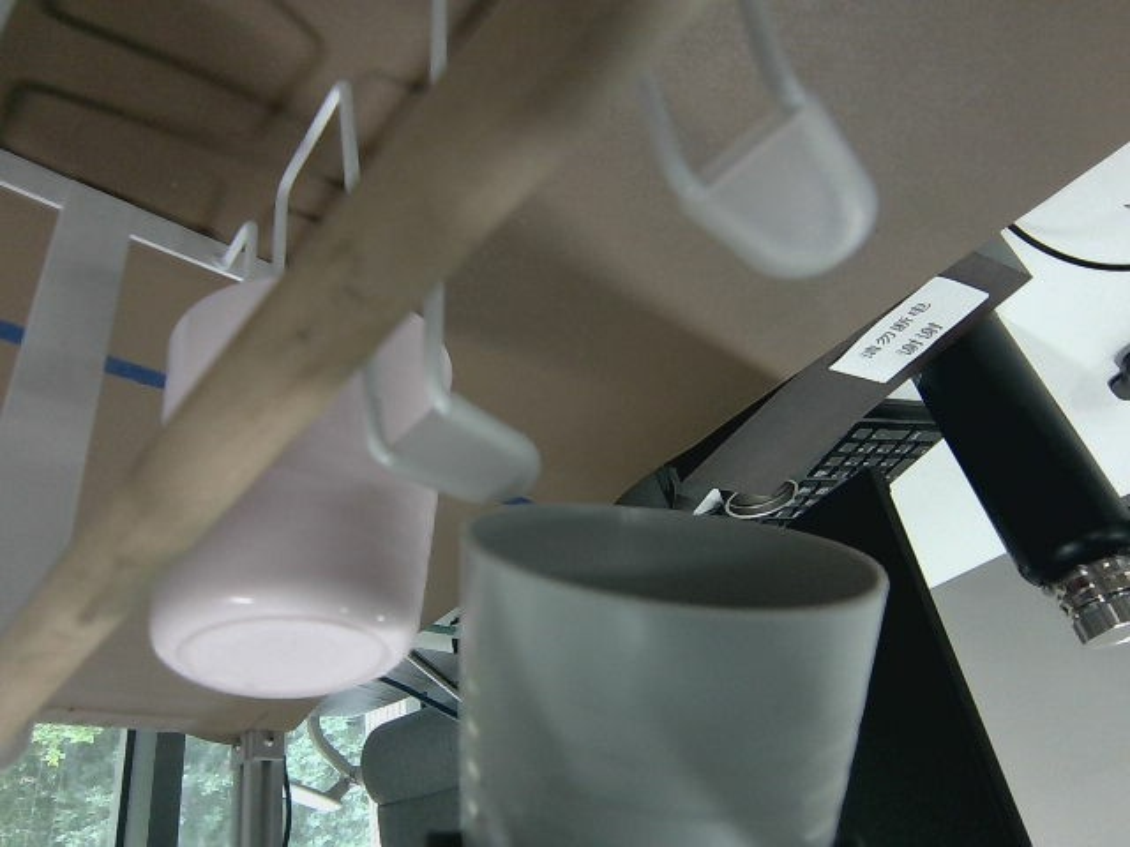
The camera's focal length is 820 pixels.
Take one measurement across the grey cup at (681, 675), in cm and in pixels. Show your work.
True size ≈ 6.8 cm
Edges: (459, 675), (869, 675)
Size in the image = 869 − 459 = 410 px
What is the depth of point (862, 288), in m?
0.37
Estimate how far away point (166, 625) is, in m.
0.17
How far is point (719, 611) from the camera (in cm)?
11.5
